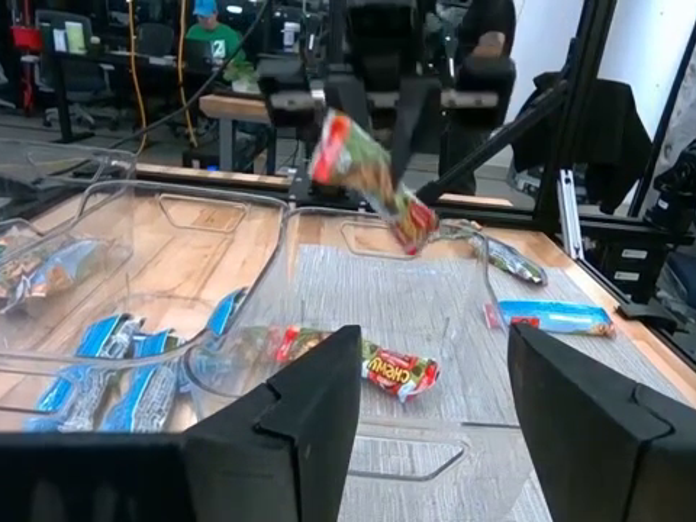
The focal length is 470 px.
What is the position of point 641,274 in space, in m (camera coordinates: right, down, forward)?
(0.524, 0.024, 0.785)

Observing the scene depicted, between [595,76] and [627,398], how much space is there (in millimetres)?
737

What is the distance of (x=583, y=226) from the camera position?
757 mm

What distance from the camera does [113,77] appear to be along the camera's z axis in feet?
11.271

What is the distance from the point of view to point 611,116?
2.364 metres

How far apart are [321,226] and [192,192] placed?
0.776ft

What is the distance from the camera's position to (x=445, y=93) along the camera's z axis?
340mm

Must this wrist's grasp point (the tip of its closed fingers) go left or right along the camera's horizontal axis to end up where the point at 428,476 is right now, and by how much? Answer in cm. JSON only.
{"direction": "right", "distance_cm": 2.8}

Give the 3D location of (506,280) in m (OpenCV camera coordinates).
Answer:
(0.197, 0.024, 0.564)

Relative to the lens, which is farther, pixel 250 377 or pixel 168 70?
pixel 168 70

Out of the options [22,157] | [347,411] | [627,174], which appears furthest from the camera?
[627,174]

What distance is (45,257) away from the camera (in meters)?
0.470

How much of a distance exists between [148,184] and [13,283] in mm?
374

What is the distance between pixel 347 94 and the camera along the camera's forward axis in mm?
326

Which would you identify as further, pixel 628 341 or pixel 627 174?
pixel 627 174

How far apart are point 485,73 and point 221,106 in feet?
6.806

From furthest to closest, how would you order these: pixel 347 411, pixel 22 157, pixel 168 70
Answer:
pixel 168 70, pixel 22 157, pixel 347 411

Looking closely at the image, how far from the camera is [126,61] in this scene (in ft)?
10.303

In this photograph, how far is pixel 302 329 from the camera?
0.394 m

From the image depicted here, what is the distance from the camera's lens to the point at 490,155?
0.714 metres

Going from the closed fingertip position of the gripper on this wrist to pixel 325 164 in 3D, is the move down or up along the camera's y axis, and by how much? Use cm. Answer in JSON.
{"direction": "up", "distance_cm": 7.6}

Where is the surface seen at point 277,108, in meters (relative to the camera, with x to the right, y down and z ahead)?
(-0.052, -0.115, 0.361)

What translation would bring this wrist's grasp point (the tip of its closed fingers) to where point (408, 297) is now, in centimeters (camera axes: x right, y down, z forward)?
(4.4, 2.0, 39.5)

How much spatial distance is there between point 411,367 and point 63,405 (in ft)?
0.730

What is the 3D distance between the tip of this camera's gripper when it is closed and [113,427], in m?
0.249

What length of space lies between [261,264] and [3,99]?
456.9cm

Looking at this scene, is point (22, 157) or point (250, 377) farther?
point (22, 157)
